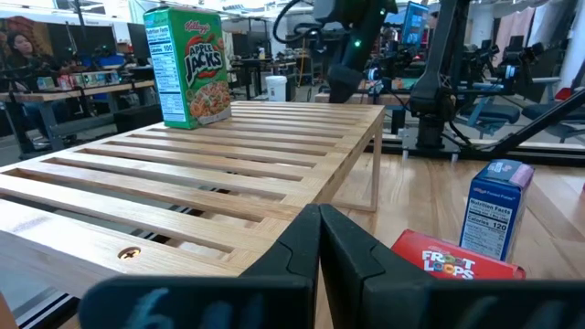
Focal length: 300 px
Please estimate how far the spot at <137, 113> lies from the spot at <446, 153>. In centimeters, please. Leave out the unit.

285.1

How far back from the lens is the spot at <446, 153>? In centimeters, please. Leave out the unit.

68.0

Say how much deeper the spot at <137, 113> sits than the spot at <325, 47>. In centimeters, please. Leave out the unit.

225.9

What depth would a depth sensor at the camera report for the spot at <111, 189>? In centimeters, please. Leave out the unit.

18.3

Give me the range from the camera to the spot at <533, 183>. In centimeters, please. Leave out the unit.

55.1

